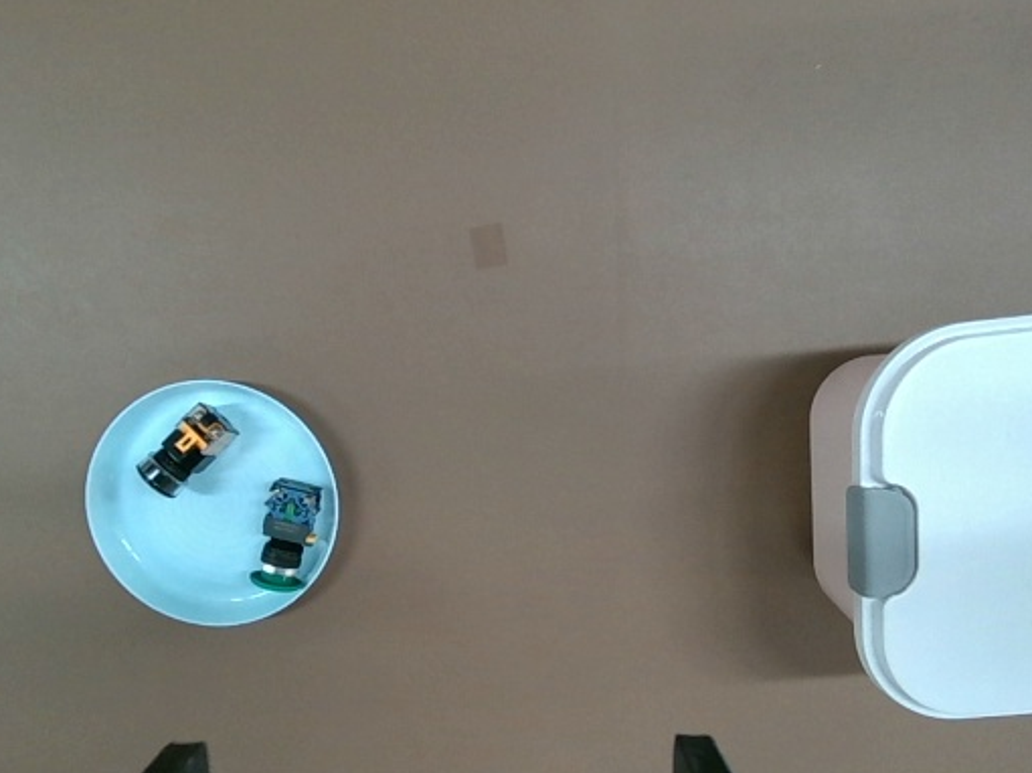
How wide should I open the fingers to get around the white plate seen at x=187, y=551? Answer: 18.5 cm
